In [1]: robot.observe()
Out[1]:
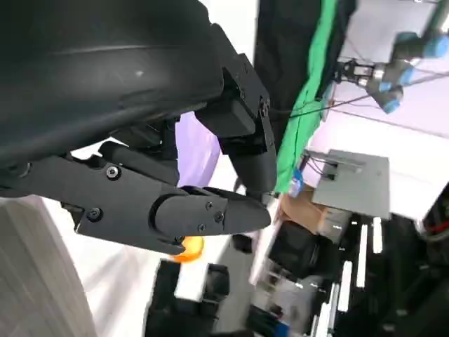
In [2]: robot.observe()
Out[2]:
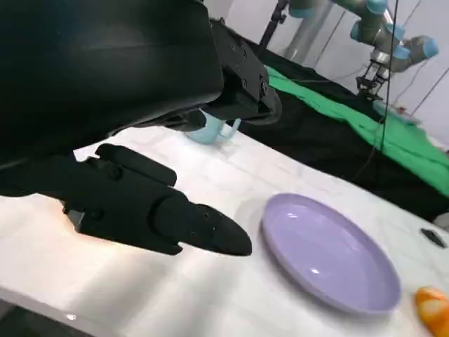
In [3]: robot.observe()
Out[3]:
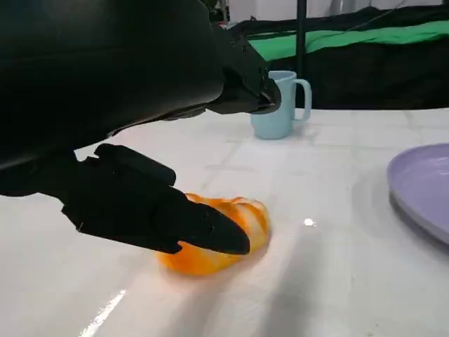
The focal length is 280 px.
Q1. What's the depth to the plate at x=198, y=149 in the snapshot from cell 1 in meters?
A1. 0.46

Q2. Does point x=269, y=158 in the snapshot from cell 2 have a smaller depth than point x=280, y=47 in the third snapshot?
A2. yes

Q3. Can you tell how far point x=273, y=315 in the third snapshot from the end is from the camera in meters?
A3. 5.42

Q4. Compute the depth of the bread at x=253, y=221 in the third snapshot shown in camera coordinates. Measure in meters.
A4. 0.24

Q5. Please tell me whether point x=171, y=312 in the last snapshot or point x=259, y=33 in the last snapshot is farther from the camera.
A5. point x=259, y=33 in the last snapshot

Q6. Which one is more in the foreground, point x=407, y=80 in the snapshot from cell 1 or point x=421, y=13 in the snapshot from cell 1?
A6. point x=407, y=80 in the snapshot from cell 1

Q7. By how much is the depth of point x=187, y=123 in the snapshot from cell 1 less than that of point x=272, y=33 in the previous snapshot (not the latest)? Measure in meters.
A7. 0.39

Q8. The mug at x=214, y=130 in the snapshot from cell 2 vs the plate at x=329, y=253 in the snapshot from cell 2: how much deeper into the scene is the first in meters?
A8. 0.12

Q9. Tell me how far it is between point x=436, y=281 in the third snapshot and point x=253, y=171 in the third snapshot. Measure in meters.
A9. 0.22

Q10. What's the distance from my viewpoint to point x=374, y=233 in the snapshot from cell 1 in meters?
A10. 4.97

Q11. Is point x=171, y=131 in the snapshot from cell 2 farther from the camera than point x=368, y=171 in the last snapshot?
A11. yes

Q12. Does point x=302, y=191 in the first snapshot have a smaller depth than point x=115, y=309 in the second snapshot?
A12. no

